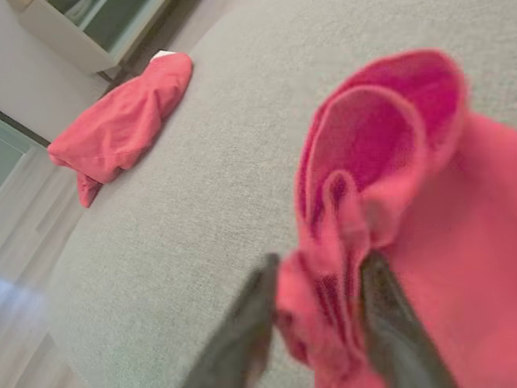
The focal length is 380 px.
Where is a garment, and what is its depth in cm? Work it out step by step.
Location: (108, 137)
Edge pixels: (74, 169), (192, 61)
Span in pixels = sqrt((192 - 74)**2 + (169 - 61)**2) = 160 px
Physical span ~ 18.2 cm
Distance from the camera = focal length * physical span / span in pixels = 380 * 18.2 / 160 = 43.2 cm
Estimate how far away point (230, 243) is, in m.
0.254
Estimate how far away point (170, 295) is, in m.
0.278
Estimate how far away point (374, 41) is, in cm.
25.8
